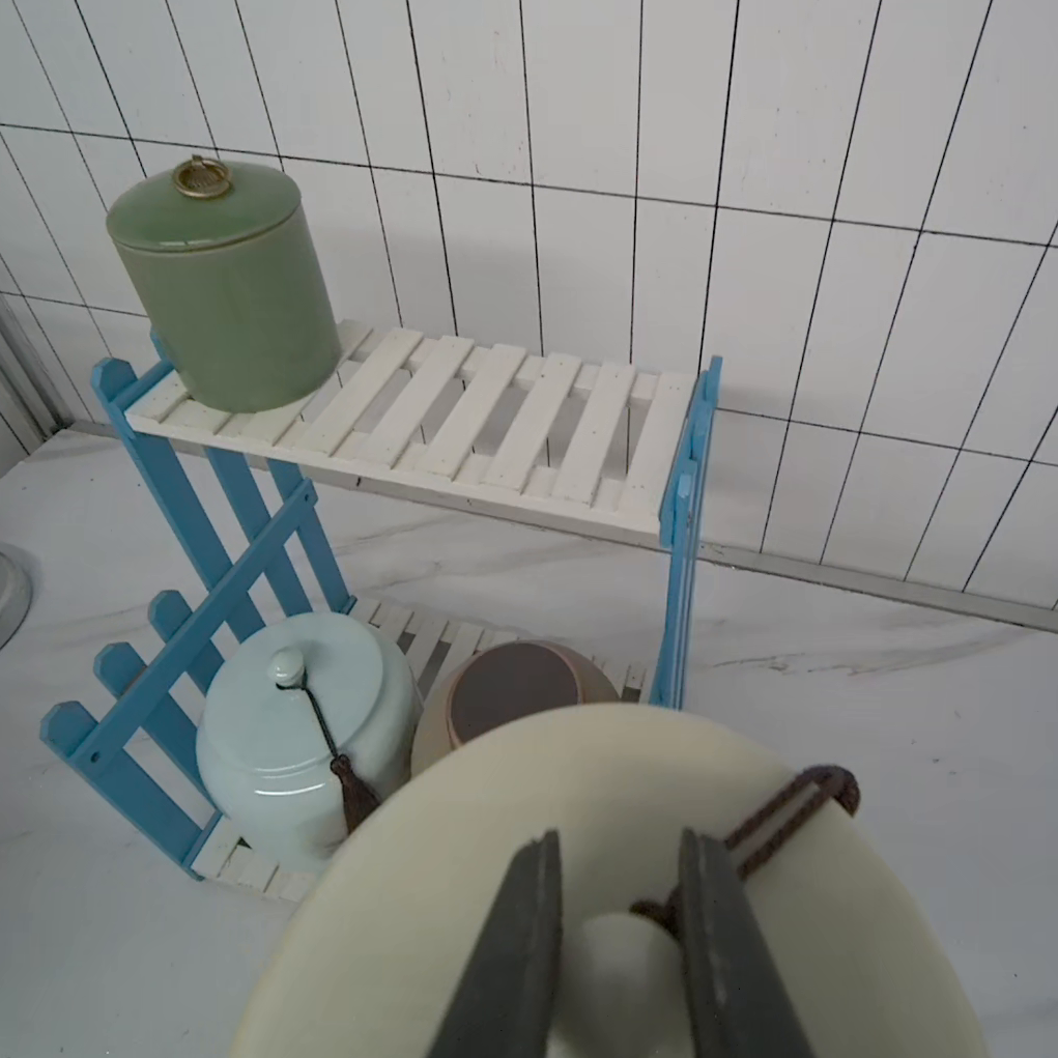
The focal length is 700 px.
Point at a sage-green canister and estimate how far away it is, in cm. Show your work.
Location: (224, 291)
Edge pixels: (150, 321), (314, 248)
Span in pixels = √((314 − 150)² + (321 − 248)²) = 180 px
Physical span ≈ 7.8 cm
Distance from the camera = focal length × physical span ÷ span in pixels = 700 × 7.8 ÷ 180 = 30.3 cm
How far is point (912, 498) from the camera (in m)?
0.593
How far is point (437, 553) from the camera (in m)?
0.647
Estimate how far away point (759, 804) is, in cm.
10.8
